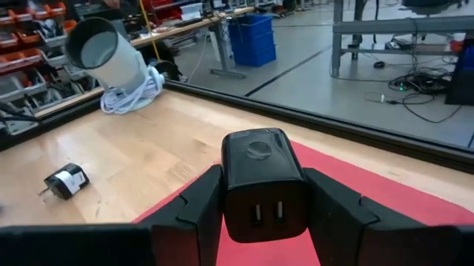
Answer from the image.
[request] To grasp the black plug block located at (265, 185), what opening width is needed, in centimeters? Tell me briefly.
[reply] The width across the black plug block located at (265, 185) works out to 2.9 centimeters.
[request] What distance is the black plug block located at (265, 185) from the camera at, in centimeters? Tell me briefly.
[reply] The distance between the lens and the black plug block located at (265, 185) is 8.4 centimeters.
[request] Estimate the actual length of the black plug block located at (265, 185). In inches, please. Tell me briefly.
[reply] At its longest, the black plug block located at (265, 185) measures roughly 1.9 inches.
